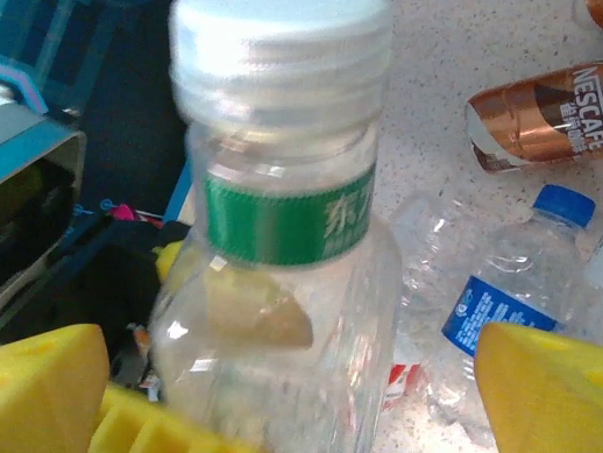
If columns are counted from the image's left edge, is the bottle @ (523, 283)'s column number minus the white cap @ (275, 54)'s negative or positive?
Positive
From the camera's view, which side of the white cap @ (275, 54) should you push, left or right, to slide it toward the bottle @ (523, 283)?
Left
